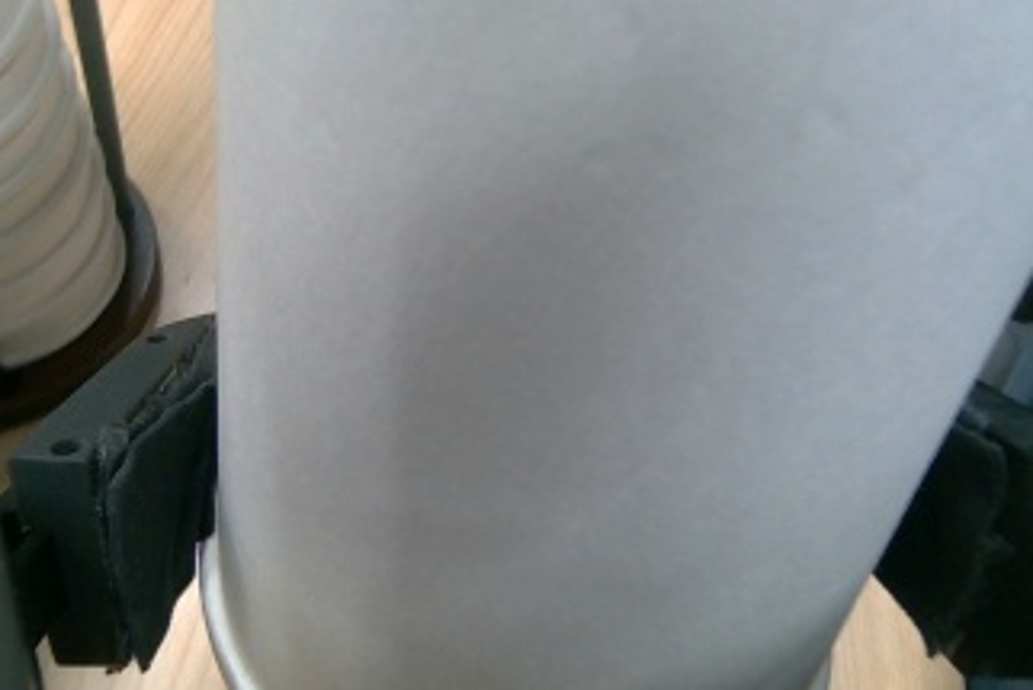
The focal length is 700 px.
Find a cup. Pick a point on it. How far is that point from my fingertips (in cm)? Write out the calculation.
Where the fingertips would meet: at (498, 356), depth ≈ 11.2 cm
Cup: at (559, 328), depth ≈ 4.9 cm
Ahead = object depth - fingertip depth = 4.9 - 11.2 = -6.3 cm
Right of the fingertips ≈ -0.1 cm
Down from the fingertips ≈ -0.3 cm
Total distance = √(ahead² + right² + down²) = √((-6.3)² + (-0.1)² + (-0.3)²) = 6.3 cm
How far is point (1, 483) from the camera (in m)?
0.184
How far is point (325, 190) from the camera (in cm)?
5.0
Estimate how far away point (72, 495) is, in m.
0.064
